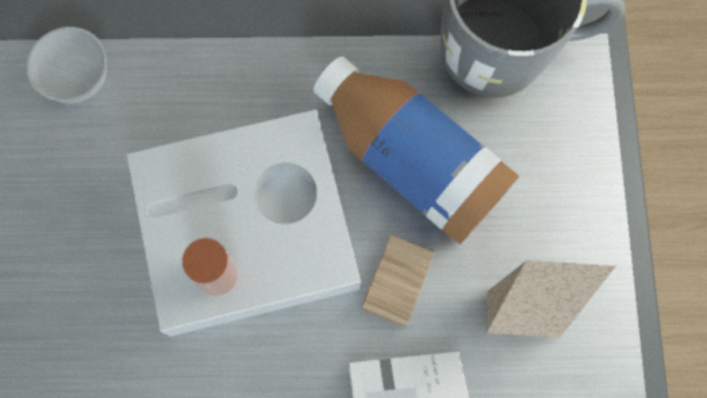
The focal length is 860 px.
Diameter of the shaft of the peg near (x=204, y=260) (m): 0.025
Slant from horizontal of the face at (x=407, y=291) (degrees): 0
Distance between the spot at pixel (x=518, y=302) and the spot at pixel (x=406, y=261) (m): 0.080
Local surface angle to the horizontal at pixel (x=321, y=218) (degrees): 0
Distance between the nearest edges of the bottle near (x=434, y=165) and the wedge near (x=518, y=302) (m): 0.032
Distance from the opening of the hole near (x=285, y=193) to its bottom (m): 0.024
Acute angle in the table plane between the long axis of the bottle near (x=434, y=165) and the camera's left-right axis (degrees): 42
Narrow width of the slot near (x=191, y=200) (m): 0.010
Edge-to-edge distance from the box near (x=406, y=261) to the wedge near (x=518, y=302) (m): 0.041
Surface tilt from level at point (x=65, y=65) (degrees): 0
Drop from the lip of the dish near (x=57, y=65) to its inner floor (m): 0.011
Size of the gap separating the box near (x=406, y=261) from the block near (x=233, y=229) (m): 0.006
